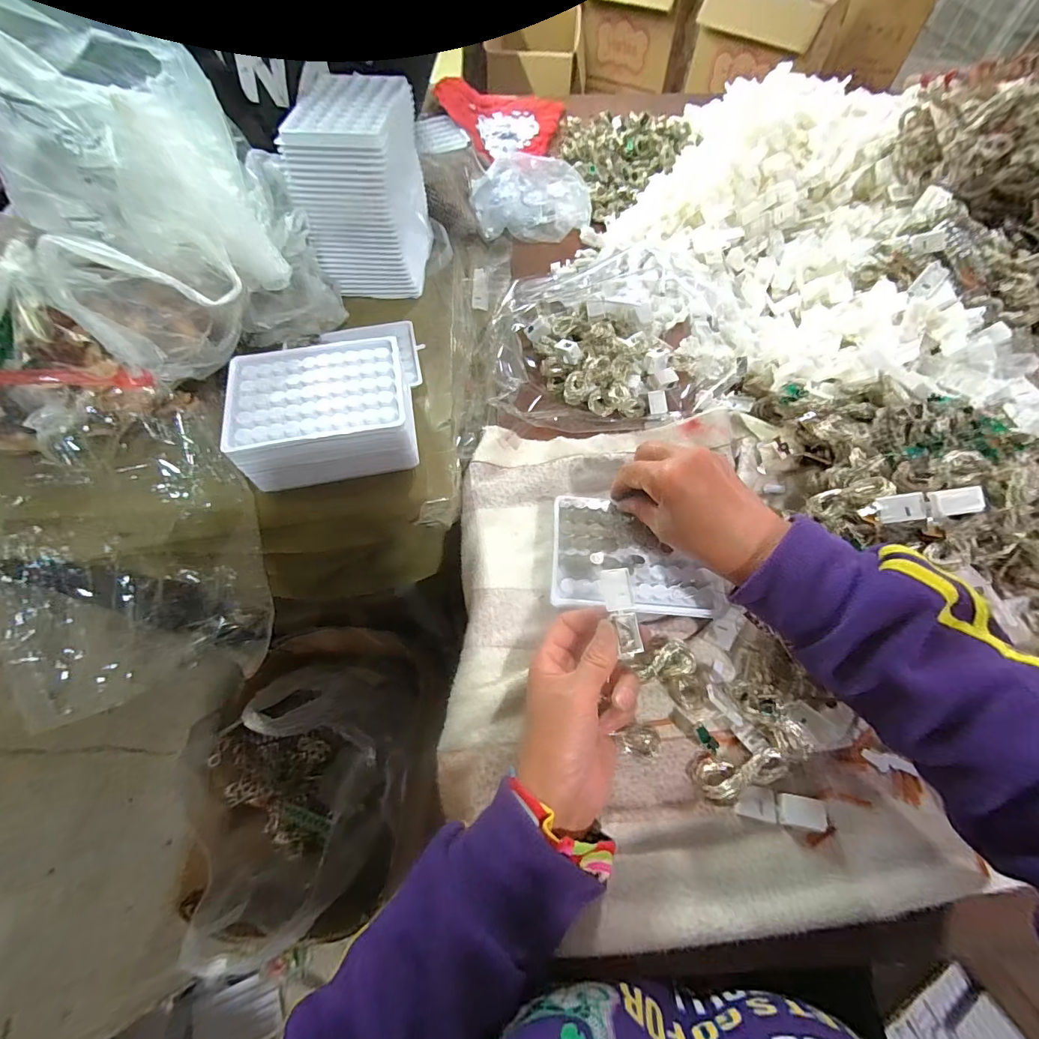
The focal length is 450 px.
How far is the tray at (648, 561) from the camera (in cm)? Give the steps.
Opposite edges: (550, 582), (726, 592)
Actual size ≈ 13.9 cm
Size in the image = √((726 - 550)² + (592 - 582)²) = 176 px
Depth = focal length × actual size / size in the image = 450 × 13.9 / 176 = 35.5 cm
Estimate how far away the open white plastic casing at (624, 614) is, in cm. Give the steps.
Opposite edges: (611, 568), (630, 660)
Actual size ≈ 6.3 cm
Size in the image = √((630 - 611)² + (660 - 568)²) = 94 px
Depth = focal length × actual size / size in the image = 450 × 6.3 / 94 = 30.2 cm
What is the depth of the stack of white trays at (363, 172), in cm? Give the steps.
Opposite edges: (336, 73), (366, 298)
Actual size ≈ 23.2 cm
Size in the image = √((366 - 336)² + (298 - 73)²) = 227 px
Depth = focal length × actual size / size in the image = 450 × 23.2 / 227 = 46.0 cm
